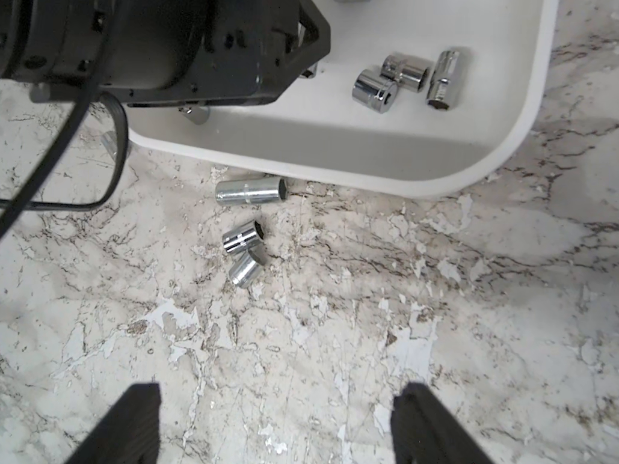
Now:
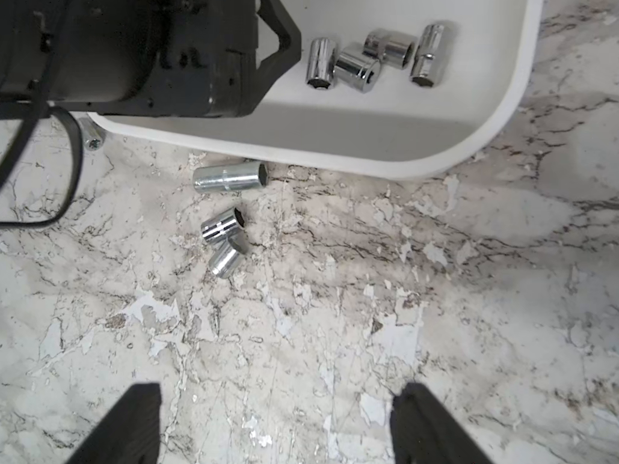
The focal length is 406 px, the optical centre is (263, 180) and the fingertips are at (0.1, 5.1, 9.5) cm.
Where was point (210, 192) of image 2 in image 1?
[231, 205]
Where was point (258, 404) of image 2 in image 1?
[274, 412]
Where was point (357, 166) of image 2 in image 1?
[373, 183]
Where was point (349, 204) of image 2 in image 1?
[366, 219]
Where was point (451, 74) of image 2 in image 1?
[466, 98]
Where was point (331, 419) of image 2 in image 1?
[345, 429]
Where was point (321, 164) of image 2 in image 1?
[339, 181]
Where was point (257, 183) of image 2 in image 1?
[277, 197]
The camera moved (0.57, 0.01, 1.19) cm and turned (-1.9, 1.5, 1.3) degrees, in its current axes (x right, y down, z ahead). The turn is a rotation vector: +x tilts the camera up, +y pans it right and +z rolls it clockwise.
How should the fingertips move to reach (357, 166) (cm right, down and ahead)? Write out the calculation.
Same point in image 1: (373, 183)
Lens distortion: small
With the camera's turn undone = (373, 183) rotated by (1.9, -1.5, -1.3) degrees = (362, 167)
Parallax in x = 362 − 357 = 5 px, too small to triangulate
Estimated depth ≈ 17.2 cm
Right of the camera = (x − centre x) × depth / focal length = (357 − 263) × 17.2 / 406 = 4.0 cm
Down from the camera = (y − centre y) × depth / focal length = (166 − 180) × 17.2 / 406 = -0.6 cm
Offset = (right, down, depth) − fingertips = (4.0, -0.6, 17.2) − (0.1, 5.1, 9.5) = (3.9, -5.7, 7.7) cm
Is that point where the fingertips would close? no
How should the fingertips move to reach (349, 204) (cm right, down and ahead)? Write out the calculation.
Same point in image 1: (366, 219)
Lens distortion: small
With the camera's turn undone = (366, 219) rotated by (1.9, -1.5, -1.3) degrees = (355, 203)
Parallax in x = 355 − 349 = 6 px, too small to triangulate
Estimated depth ≈ 23.8 cm
Right of the camera = (x − centre x) × depth / focal length = (349 − 263) × 23.8 / 406 = 5.0 cm
Down from the camera = (y − centre y) × depth / focal length = (204 − 180) × 23.8 / 406 = 1.4 cm
Offset = (right, down, depth) − fingertips = (5.0, 1.4, 23.8) − (0.1, 5.1, 9.5) = (4.9, -3.7, 14.3) cm
Is that point where the fingertips would close? no
